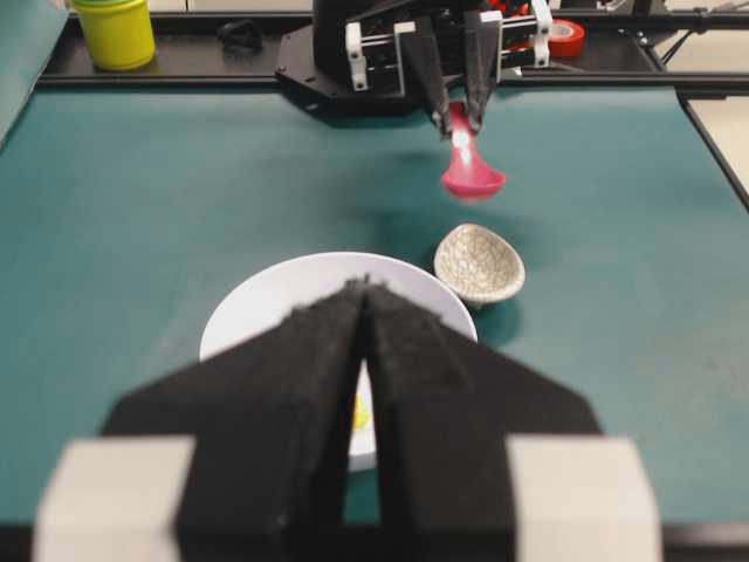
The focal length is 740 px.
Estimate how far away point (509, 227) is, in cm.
54.4
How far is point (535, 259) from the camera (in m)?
0.52
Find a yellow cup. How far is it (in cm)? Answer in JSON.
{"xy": [115, 29], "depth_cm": 71.0}
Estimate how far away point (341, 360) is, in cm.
8.0
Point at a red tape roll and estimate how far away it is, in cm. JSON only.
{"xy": [570, 35], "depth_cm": 76.3}
